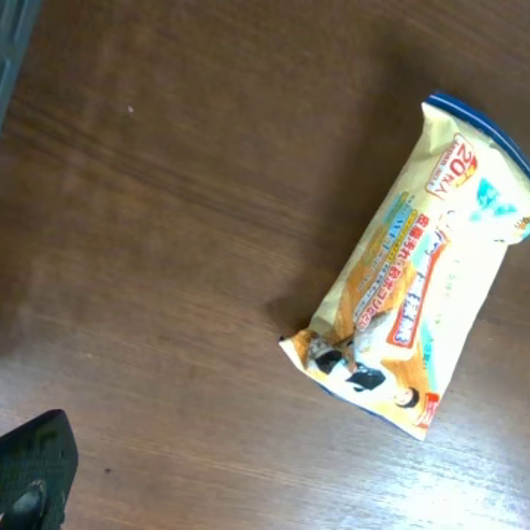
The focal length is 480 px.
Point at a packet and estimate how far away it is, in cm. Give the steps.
Position in the image: (468, 200)
Edges: (351, 401), (509, 138)
Apparent size = sqrt((509 - 351)^2 + (401 - 138)^2) = 307 px
True size ≈ 19.7 cm
Distance from the camera = focal length * true size / apparent size = 480 * 19.7 / 307 = 30.8 cm
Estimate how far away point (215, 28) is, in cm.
30.4
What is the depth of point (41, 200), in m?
0.303
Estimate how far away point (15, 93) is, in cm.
29.1
